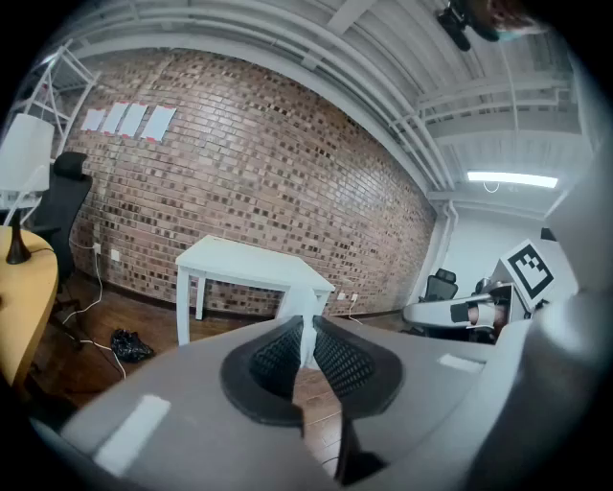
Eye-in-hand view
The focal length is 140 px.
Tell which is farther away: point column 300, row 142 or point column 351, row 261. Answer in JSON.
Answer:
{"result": "point column 351, row 261"}
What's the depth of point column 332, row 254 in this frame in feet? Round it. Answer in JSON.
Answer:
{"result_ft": 5}
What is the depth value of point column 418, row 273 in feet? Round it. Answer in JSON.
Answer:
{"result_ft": 9}
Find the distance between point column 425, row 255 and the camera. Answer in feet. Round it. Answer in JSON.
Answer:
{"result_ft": 9}
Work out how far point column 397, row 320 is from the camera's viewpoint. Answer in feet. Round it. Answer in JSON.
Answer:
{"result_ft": 7}
